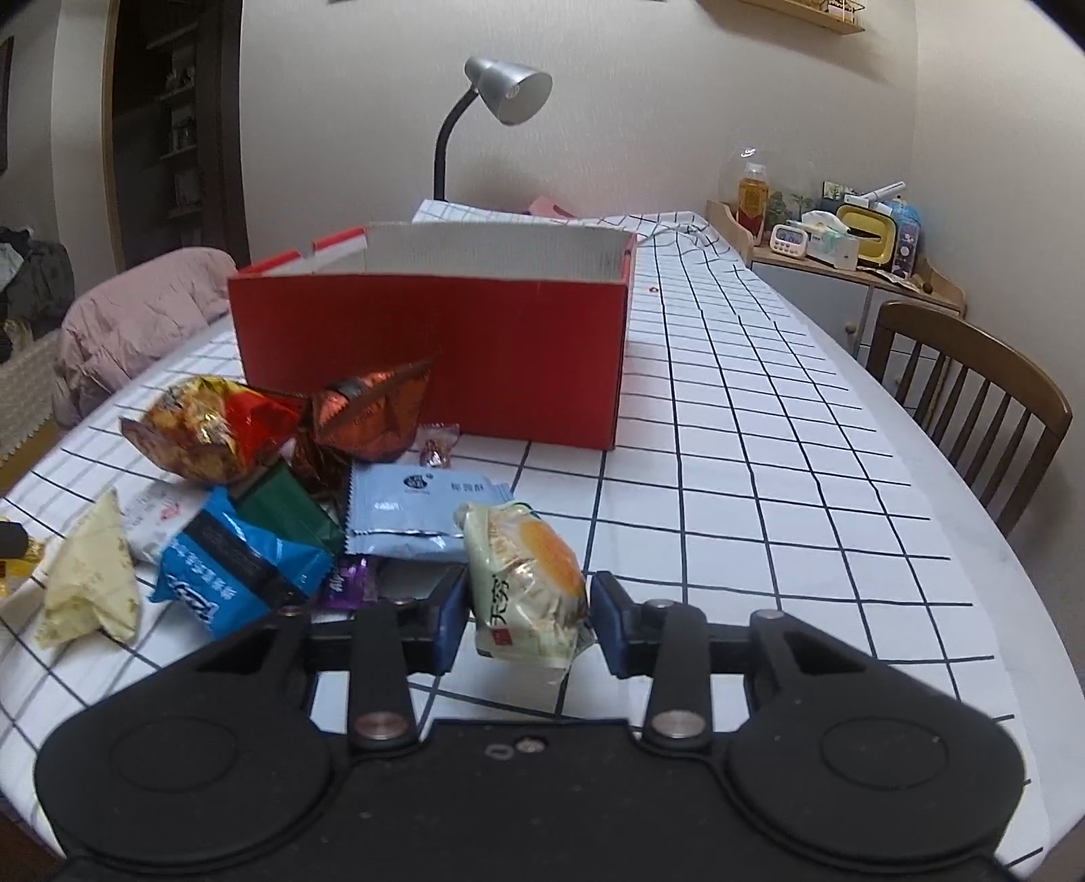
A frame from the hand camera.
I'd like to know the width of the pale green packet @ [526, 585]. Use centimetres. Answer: Approximately 3.0 cm
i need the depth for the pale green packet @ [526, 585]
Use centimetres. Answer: Approximately 12.6 cm
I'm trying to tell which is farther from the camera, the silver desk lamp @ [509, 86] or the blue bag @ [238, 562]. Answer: The silver desk lamp
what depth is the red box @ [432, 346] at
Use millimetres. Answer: Approximately 287 mm
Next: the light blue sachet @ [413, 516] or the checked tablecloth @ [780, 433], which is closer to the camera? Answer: The light blue sachet
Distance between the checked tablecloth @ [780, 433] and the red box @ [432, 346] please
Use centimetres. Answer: Approximately 24.9 cm
